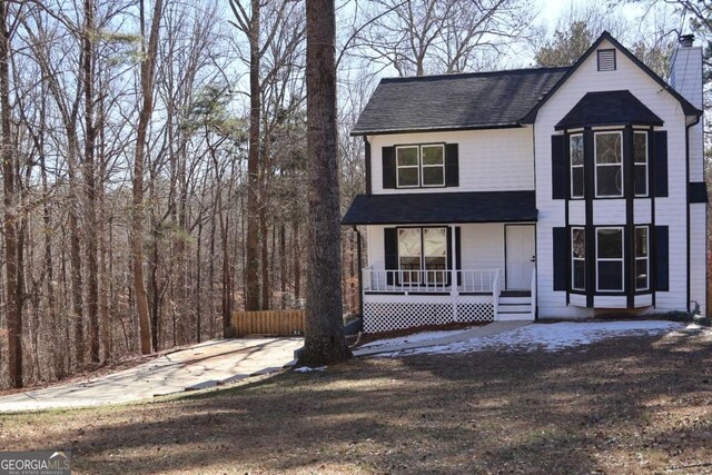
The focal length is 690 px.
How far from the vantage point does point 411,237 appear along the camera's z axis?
21938 mm

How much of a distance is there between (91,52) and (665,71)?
23824 mm

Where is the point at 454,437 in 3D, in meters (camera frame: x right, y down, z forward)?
(1.04, 2.11, 7.26)

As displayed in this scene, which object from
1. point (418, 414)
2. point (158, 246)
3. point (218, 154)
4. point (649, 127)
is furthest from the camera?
point (218, 154)

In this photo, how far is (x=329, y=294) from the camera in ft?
43.6

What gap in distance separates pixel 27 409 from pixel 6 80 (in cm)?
973

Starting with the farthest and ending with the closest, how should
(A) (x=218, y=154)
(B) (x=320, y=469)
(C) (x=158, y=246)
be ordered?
(A) (x=218, y=154) → (C) (x=158, y=246) → (B) (x=320, y=469)

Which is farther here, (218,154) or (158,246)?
(218,154)

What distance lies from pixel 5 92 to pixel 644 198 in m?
17.5

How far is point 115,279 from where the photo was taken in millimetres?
29062

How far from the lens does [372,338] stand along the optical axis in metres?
19.7

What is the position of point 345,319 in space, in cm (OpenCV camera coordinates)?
(-35, 273, 2278)

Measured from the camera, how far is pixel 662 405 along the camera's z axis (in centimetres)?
821

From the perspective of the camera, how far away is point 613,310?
19.5 meters

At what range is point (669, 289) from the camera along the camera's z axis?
749 inches

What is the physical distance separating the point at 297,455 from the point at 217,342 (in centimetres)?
1658

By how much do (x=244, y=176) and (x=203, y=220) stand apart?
3.20m

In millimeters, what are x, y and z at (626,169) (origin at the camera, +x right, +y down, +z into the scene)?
(7449, -1866, 18922)

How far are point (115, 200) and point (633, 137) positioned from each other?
1539 cm

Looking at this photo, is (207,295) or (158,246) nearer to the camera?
(158,246)

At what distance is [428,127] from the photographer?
2145 cm

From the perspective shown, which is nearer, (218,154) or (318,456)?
(318,456)

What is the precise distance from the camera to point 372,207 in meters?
21.8
